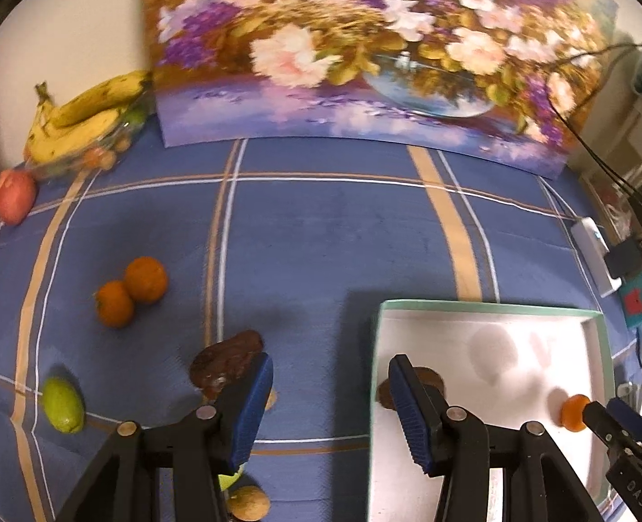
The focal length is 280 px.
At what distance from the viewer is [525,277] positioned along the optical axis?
0.229 meters

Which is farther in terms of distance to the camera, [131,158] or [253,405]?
[131,158]

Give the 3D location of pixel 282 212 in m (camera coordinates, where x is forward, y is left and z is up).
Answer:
(0.236, 0.033, 0.042)

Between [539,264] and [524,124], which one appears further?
[524,124]

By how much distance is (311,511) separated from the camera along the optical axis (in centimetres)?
12.9

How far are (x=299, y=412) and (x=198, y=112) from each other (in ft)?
0.997

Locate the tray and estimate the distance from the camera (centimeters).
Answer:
(483, 309), 18.9 centimeters

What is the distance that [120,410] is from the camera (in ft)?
0.478

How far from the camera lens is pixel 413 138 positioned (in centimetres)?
30.2

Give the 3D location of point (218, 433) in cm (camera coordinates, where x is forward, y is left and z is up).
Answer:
(6.6, 3.1, -5.0)

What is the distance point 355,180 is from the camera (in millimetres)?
264

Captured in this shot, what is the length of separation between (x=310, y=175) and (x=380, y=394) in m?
0.202

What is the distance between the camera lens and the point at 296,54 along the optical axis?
222 millimetres

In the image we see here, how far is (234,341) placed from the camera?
0.167 meters

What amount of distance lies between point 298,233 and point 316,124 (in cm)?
14.3

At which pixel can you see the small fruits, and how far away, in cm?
(105, 159), 24.5 cm

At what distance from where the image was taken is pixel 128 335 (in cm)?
17.4

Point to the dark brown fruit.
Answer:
[433,382]

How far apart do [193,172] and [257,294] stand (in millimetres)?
155

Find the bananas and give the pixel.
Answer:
[81, 114]

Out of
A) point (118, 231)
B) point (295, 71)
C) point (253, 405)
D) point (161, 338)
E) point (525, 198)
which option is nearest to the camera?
point (253, 405)
